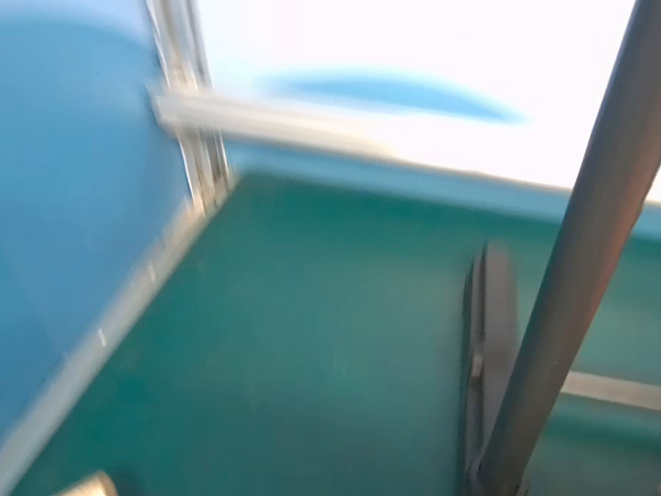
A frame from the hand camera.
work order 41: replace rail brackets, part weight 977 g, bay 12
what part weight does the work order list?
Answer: the work order lists a part weight of 977 g.
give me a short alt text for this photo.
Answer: blurry close view of a dark pole in front of a green surface with blue panels and pale strips around it.
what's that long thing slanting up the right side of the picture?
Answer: it's a dark, smooth pole or tube.
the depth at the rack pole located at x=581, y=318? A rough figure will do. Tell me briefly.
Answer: I'd estimate 17 cm.
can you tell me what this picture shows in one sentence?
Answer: it's a blurry, tilted view of a green surface bordered by blue panels and pale metal-looking strips, with a dark pole slanting across the right side and a very bright area at the top.
